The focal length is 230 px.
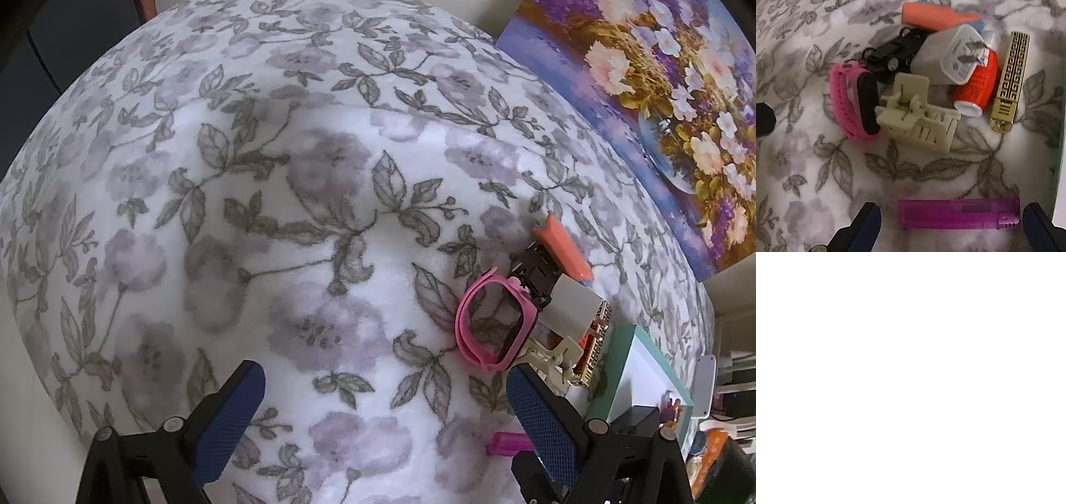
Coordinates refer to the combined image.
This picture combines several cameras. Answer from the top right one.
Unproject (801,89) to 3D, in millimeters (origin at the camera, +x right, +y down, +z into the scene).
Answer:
(-128, -44, 236)

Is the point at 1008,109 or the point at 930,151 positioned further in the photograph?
the point at 930,151

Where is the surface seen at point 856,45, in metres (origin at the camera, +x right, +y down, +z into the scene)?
(-0.062, -0.087, 0.230)

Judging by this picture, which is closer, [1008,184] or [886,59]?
[1008,184]

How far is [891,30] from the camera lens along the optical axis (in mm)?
222

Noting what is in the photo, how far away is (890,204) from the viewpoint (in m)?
0.156

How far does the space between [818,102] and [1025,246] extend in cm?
22.3

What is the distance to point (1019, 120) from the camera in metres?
0.147

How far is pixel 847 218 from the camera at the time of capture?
0.534 ft

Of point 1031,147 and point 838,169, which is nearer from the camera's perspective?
point 1031,147

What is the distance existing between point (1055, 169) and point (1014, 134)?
3.8cm

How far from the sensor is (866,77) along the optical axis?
15.3 centimetres

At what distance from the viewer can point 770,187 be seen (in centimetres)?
20.4

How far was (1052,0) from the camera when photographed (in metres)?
0.176

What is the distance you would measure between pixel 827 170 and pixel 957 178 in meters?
0.111

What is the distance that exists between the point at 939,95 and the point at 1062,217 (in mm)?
127

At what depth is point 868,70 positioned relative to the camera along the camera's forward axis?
0.161m
